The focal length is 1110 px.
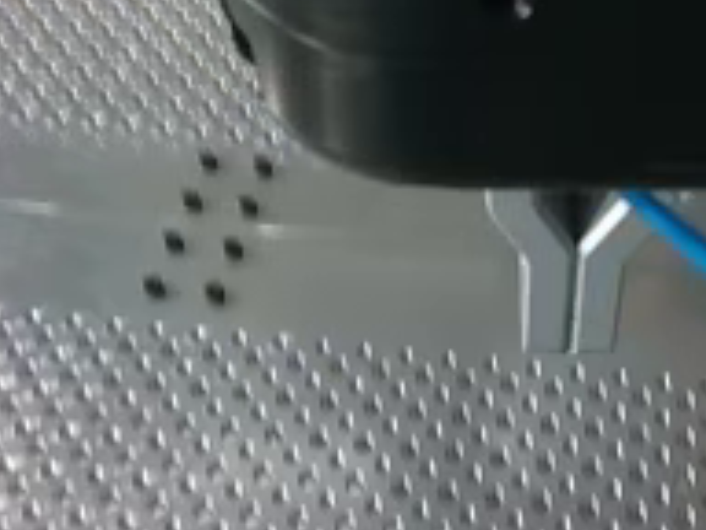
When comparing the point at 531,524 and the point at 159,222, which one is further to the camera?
the point at 159,222

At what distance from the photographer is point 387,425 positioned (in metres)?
0.498

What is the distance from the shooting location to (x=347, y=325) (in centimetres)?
53.5

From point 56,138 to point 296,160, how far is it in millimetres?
133

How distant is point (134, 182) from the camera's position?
61.2 cm

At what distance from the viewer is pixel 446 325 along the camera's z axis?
530mm

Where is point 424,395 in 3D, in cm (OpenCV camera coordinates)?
(3.2, 5.9, 50.4)

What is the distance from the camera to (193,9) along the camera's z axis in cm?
71.1

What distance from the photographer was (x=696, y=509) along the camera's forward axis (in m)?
0.453

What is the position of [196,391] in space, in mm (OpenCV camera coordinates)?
(-70, 58, 521)

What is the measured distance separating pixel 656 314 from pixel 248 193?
222 millimetres

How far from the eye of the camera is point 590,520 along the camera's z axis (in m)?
0.456

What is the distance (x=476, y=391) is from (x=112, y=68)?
1.029 feet

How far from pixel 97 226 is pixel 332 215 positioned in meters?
0.119

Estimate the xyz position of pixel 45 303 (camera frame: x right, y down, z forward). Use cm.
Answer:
(-14.6, 1.9, 56.0)

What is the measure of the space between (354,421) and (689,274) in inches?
7.14

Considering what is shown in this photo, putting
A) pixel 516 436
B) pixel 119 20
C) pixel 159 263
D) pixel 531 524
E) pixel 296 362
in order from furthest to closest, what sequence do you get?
pixel 119 20 > pixel 159 263 > pixel 296 362 > pixel 516 436 > pixel 531 524

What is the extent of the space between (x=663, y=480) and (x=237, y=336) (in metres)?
0.209

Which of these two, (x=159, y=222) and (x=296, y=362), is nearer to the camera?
(x=296, y=362)

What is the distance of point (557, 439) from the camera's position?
0.482 m

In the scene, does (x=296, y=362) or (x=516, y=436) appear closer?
(x=516, y=436)

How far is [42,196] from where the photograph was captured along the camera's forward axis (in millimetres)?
610

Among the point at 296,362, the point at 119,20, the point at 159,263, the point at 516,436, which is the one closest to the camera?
the point at 516,436
